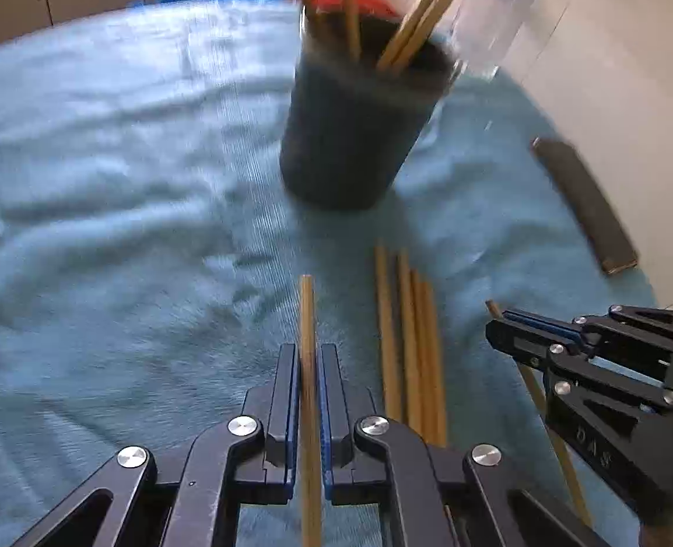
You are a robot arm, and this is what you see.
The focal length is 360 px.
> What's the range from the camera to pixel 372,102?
It's roughly 15 cm from the lens.
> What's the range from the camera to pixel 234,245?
It's roughly 19 cm from the lens.
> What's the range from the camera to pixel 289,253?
It's roughly 20 cm from the lens.
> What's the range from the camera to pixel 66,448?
It's roughly 12 cm from the lens.
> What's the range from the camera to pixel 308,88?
It's roughly 16 cm from the lens.
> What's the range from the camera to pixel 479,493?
It's roughly 6 cm from the lens.
